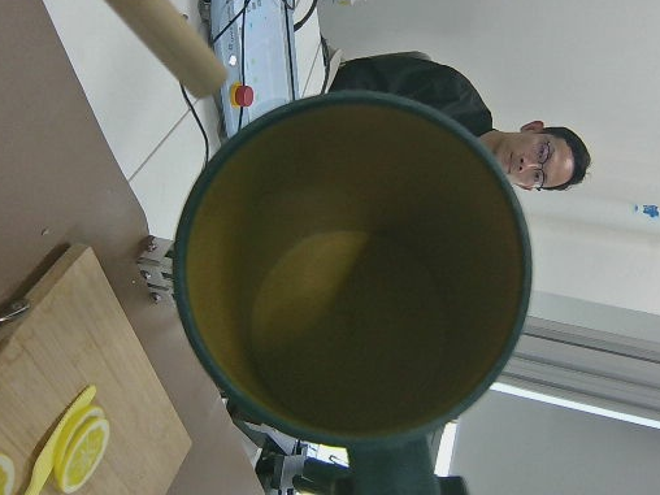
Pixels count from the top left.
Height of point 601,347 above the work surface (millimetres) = 400
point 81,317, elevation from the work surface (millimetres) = 16
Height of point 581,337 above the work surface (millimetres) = 385
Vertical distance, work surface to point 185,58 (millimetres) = 264
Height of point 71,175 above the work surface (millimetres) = 0
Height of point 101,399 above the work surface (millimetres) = 16
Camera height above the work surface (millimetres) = 336
